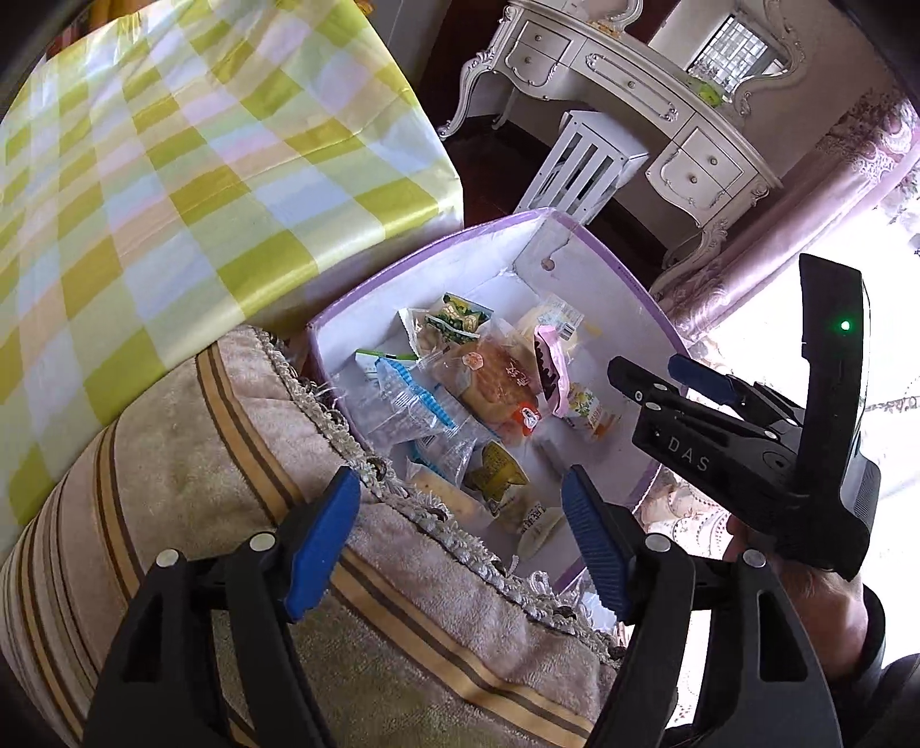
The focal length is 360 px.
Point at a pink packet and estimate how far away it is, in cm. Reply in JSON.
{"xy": [547, 346], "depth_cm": 29.6}
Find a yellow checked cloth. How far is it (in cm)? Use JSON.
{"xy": [199, 157], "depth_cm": 19.6}
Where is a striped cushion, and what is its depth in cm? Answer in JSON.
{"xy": [423, 645], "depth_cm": 8.2}
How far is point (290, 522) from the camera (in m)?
0.08
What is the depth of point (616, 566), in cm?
6.9
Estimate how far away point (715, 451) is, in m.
0.10
